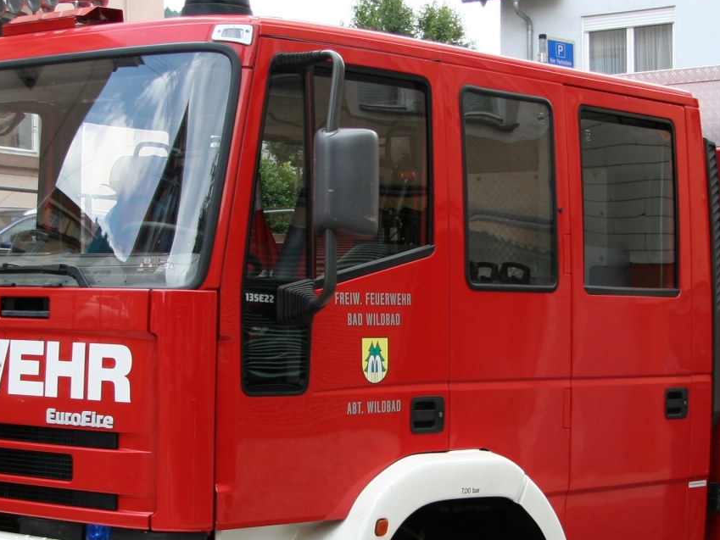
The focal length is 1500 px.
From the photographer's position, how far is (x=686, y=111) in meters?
6.36

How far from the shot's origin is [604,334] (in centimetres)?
585

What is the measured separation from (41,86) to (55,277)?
0.77 meters

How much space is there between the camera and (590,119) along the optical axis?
5929mm

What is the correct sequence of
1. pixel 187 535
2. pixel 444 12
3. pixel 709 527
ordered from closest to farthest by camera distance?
pixel 187 535 < pixel 709 527 < pixel 444 12

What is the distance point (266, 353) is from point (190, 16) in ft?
3.68

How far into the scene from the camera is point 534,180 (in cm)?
565

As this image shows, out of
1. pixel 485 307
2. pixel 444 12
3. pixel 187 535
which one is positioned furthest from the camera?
pixel 444 12

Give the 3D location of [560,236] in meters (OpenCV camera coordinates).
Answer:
(0.77, -0.13, 5.70)

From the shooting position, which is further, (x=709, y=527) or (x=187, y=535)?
(x=709, y=527)

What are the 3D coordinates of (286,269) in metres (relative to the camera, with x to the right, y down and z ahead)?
(-0.23, 0.00, 4.74)

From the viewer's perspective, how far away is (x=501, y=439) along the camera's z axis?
17.8 feet

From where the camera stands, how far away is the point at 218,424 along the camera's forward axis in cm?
453

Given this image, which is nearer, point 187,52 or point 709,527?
point 187,52

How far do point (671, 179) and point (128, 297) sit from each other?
2674mm

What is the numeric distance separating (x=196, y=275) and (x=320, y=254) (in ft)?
1.48

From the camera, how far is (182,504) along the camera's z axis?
443 centimetres

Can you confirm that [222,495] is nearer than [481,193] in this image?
Yes

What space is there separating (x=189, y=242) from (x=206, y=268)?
0.10 meters

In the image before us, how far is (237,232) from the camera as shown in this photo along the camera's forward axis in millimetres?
4603

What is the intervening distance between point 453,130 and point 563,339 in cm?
94

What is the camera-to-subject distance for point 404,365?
511 cm

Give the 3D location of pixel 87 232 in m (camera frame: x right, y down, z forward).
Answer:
(-0.86, -0.12, 4.82)
